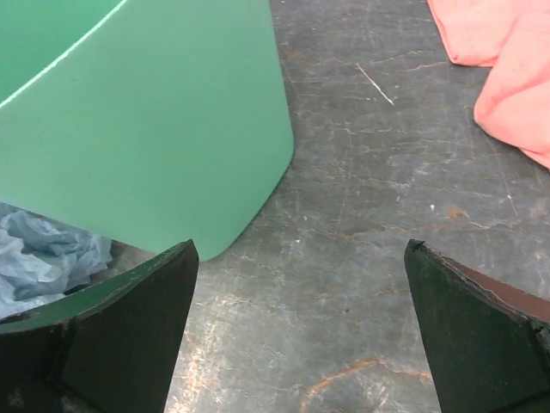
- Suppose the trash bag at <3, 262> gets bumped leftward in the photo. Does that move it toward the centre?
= no
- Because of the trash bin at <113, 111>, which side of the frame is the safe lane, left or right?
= right
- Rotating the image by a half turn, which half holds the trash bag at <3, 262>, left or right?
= right
